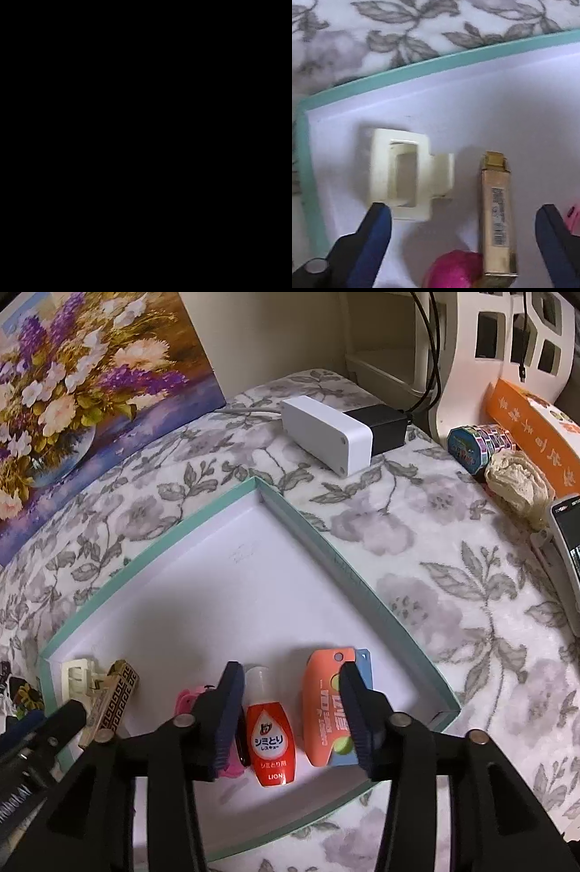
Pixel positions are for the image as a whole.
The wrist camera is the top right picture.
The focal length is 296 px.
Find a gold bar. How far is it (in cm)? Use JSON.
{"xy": [496, 220], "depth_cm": 13.8}
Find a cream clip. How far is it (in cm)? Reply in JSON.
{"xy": [402, 177], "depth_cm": 16.1}
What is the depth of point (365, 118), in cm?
19.6
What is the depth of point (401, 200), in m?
0.156
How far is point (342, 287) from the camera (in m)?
0.067
